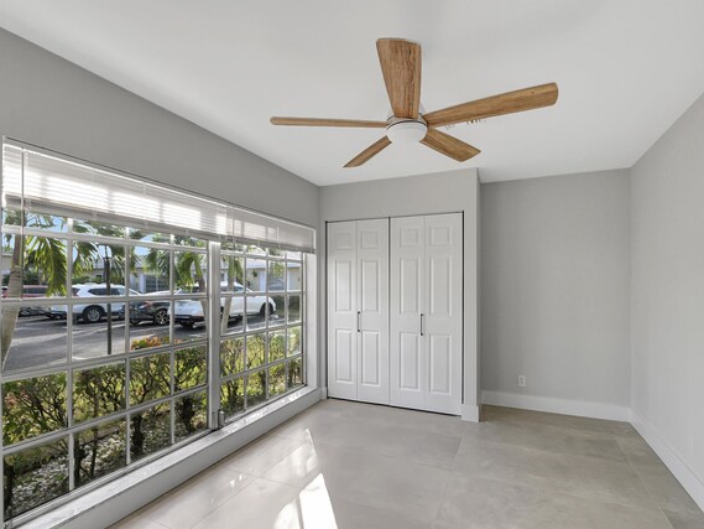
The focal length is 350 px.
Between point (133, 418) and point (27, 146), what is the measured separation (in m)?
1.75

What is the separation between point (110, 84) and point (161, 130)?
37 cm

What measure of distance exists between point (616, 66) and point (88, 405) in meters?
3.60

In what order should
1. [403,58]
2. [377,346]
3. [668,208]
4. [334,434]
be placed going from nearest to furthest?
1. [403,58]
2. [668,208]
3. [334,434]
4. [377,346]

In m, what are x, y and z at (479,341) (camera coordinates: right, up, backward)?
(1.44, -0.86, -3.90)

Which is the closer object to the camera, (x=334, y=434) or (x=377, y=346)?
(x=334, y=434)

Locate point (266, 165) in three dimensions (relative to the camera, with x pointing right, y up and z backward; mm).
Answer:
(-826, 968, -3496)

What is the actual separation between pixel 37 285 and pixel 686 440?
4220mm

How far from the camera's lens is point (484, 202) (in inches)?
164

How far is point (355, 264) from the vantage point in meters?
4.26

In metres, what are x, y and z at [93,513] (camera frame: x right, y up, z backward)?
(-1.43, -1.39, -2.04)

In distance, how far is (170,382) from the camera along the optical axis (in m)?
2.70

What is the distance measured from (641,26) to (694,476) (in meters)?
2.76

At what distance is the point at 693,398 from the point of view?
2.29 metres

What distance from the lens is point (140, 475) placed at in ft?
7.74

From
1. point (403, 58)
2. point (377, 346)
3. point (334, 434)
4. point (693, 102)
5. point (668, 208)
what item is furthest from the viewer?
point (377, 346)

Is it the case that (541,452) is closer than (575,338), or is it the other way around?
(541,452)

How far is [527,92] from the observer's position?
147cm

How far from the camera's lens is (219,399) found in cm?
305

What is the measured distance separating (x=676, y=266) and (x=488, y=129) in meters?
1.74

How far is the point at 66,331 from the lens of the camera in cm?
210

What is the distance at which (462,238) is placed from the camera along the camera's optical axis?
12.3 ft

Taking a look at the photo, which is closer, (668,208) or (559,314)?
(668,208)
